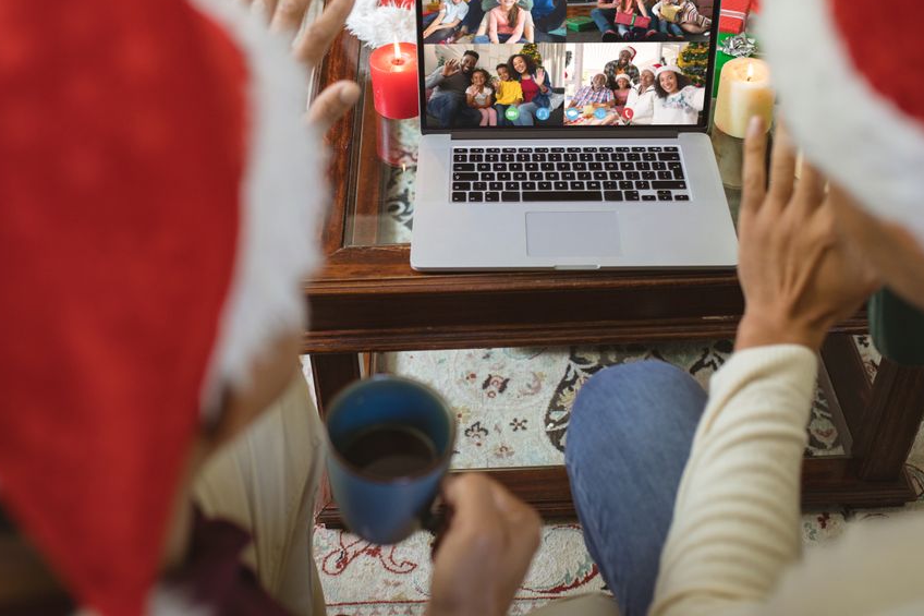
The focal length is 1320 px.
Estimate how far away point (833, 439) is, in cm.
177.7
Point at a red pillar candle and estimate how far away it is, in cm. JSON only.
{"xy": [394, 81], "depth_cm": 158.5}
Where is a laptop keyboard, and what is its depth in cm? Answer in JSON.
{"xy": [568, 173], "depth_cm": 148.7}
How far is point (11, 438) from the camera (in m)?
0.823
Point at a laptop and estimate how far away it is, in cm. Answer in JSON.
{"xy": [568, 108], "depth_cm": 152.4}
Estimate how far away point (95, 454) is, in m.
0.831
